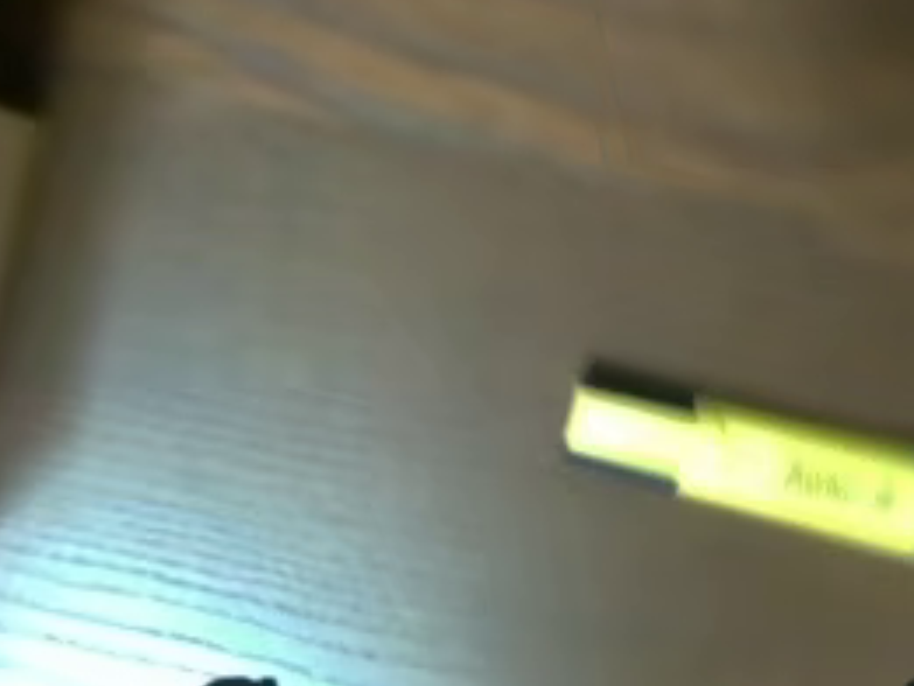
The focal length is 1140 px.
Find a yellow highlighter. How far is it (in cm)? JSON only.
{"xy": [856, 488], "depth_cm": 32.0}
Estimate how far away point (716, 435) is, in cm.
31.5
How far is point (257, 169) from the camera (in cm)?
31.4
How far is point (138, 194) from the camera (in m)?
0.312
